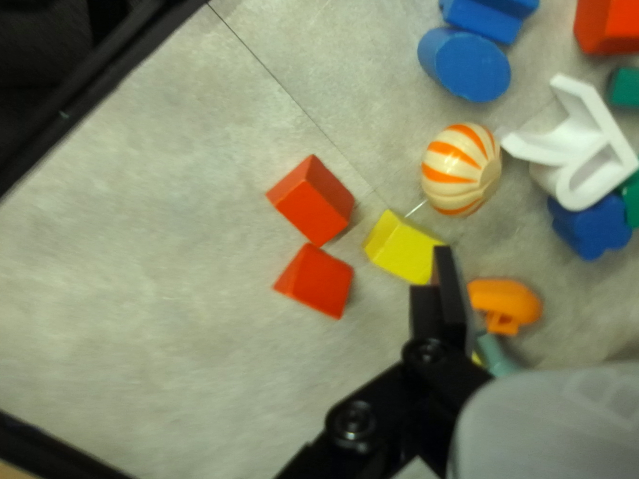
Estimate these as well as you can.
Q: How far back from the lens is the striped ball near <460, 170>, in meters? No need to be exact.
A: It's 0.28 m away.
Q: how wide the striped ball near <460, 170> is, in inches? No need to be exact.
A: Around 2 in, I'd say.
